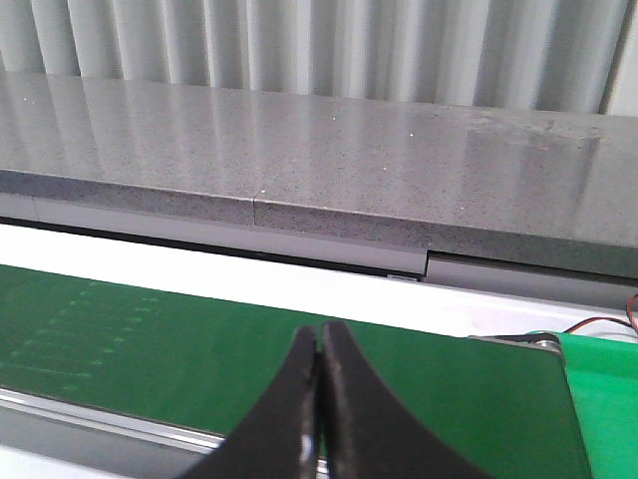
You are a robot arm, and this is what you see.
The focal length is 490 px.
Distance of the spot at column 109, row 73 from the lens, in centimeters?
109.7 cm.
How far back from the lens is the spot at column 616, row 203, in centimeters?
60.0 cm.
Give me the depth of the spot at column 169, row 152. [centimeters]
72.4 cm.
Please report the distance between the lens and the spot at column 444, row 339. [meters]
0.410 m.
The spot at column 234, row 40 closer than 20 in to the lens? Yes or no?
No.
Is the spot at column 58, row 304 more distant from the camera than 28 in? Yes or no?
No.
